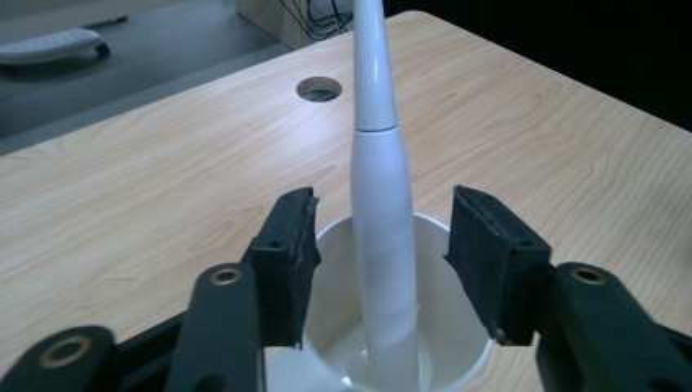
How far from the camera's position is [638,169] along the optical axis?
1.044 feet

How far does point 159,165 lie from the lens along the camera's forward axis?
30.4 centimetres

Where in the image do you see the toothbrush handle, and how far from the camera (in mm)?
(381, 245), 130 mm

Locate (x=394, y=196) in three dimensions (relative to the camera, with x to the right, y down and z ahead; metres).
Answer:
(0.017, 0.000, 0.125)

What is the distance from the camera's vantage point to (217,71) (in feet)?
4.895

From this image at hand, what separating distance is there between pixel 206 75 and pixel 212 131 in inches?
50.94

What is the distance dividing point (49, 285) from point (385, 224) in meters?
0.240

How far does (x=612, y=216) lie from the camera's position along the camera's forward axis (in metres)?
0.281

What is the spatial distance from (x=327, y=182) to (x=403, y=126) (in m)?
0.105

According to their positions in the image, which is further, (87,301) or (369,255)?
(87,301)

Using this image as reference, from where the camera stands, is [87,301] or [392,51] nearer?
[87,301]

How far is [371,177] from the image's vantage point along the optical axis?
0.402 feet

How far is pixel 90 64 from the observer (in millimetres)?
1499

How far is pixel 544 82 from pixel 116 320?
0.467 m

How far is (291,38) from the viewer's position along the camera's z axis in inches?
63.17

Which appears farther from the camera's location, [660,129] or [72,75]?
[72,75]

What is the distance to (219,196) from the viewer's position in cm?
28.4

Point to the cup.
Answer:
[456, 360]

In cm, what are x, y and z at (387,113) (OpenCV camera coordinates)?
(1.3, -2.7, 11.5)
